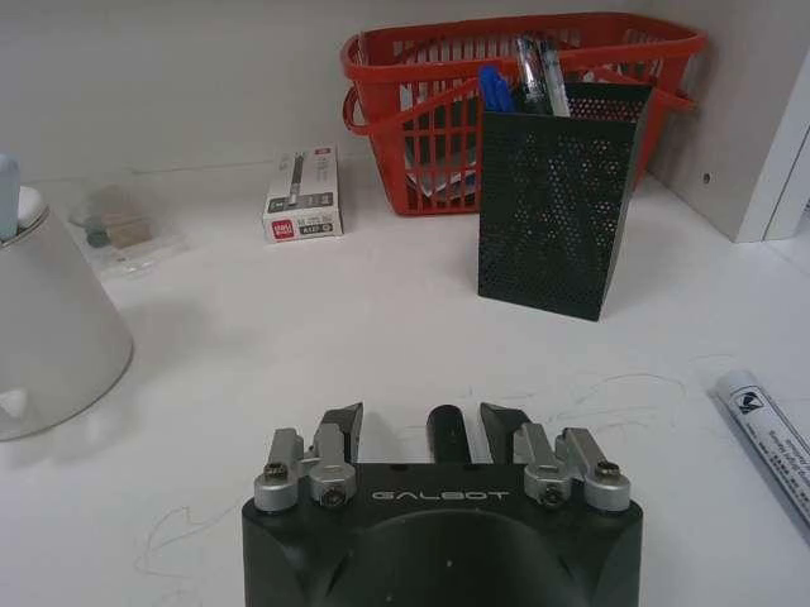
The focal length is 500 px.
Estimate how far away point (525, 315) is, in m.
0.285
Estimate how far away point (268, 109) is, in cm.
49.1
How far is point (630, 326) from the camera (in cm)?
27.1
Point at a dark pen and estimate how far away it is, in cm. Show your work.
Position in the image: (443, 434)
Opposite edges: (427, 439), (465, 433)
Size in the image = √((465 − 427)² + (439 − 433)²) = 38 px
True size ≈ 1.6 cm
Distance = focal length × true size ÷ size in the image = 500 × 1.6 ÷ 38 = 21.1 cm
